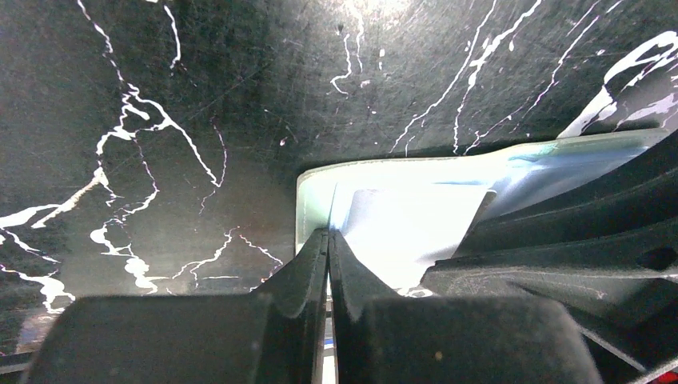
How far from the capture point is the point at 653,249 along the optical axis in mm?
106

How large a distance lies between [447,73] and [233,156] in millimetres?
65

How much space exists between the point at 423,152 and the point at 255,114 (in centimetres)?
6.1

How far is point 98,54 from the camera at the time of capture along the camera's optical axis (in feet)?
0.229

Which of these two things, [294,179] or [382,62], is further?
[294,179]

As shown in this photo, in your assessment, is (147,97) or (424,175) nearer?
(147,97)

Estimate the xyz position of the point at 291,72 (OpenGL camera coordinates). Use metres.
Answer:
(-0.010, 0.030, -0.084)

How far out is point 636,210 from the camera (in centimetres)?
12.1

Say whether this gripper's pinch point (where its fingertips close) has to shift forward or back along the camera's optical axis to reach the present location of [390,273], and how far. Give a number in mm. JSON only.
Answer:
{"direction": "forward", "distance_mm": 30}

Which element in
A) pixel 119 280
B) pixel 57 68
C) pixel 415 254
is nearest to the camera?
pixel 57 68

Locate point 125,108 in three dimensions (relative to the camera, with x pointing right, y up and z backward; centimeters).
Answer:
(-4.9, 2.1, -8.1)

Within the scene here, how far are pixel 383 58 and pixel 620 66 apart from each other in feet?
0.270

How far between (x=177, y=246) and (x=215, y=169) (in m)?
0.048

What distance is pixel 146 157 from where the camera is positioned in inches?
3.72

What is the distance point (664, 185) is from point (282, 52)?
0.439 ft

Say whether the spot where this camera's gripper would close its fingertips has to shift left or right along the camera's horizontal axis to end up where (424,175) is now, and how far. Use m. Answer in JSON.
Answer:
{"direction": "right", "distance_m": 0.036}

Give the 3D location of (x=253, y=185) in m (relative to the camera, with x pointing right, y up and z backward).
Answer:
(-0.026, 0.003, -0.115)

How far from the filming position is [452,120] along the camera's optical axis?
0.365 feet

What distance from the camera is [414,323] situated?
32mm

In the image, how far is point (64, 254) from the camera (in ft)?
0.400

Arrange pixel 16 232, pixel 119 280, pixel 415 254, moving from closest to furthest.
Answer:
pixel 16 232 < pixel 119 280 < pixel 415 254

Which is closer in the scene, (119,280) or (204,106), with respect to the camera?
(204,106)

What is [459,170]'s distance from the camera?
0.127 m

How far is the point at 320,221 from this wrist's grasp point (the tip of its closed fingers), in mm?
16

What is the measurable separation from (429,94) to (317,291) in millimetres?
64

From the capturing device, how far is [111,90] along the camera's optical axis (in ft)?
0.251

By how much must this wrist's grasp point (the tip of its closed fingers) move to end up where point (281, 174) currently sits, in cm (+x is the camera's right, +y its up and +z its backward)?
(-1.5, 2.4, 3.6)
